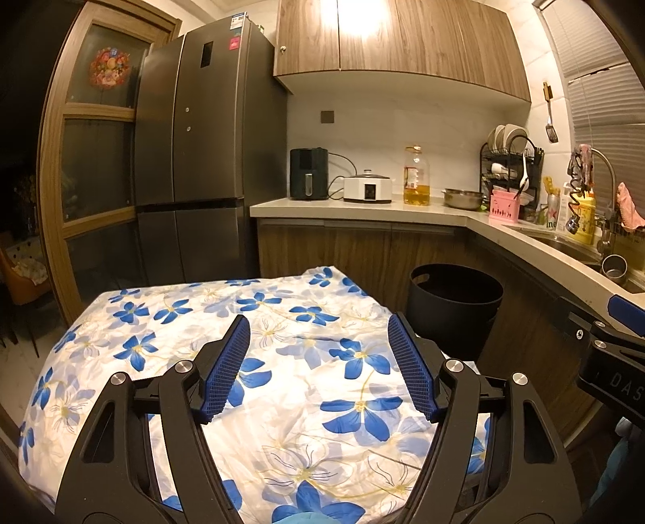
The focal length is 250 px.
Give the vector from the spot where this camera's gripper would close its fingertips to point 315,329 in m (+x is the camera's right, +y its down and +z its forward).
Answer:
(-0.009, 0.097, 0.299)

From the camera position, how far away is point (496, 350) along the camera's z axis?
0.611 m

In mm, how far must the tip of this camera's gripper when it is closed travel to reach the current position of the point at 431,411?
78

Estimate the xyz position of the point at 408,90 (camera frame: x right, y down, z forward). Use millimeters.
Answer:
(549, -1038, 1199)

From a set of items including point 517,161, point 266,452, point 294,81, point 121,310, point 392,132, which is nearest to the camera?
point 266,452

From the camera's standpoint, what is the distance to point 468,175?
136.4 centimetres

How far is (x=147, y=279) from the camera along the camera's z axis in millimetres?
1220

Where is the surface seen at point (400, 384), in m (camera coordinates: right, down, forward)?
(0.116, 0.184, 0.307)

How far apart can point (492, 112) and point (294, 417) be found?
1.959 metres

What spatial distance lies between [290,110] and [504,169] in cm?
140.3

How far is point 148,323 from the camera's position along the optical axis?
40.6 centimetres

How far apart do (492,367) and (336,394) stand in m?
0.652

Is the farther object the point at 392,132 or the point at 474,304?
the point at 392,132

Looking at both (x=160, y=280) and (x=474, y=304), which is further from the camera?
(x=160, y=280)

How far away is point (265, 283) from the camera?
2.160 feet

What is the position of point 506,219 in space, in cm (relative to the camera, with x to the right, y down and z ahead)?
(85.2, -17.3, 87.8)

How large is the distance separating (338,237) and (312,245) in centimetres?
12.5

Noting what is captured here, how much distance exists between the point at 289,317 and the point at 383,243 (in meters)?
0.694

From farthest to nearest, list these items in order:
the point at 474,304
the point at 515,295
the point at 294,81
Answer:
the point at 294,81 → the point at 515,295 → the point at 474,304

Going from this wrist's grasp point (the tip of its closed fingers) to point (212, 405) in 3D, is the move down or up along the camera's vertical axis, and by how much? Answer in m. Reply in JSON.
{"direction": "down", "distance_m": 0.017}

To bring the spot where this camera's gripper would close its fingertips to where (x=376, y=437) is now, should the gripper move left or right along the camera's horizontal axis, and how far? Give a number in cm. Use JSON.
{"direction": "right", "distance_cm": 6.9}

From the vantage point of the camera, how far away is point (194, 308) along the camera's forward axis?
19.38 inches

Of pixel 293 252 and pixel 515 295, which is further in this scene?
pixel 293 252

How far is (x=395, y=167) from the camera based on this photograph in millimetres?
1446

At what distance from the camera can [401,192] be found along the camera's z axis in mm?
1485

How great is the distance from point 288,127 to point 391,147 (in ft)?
2.297

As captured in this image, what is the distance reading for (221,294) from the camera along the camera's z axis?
559mm
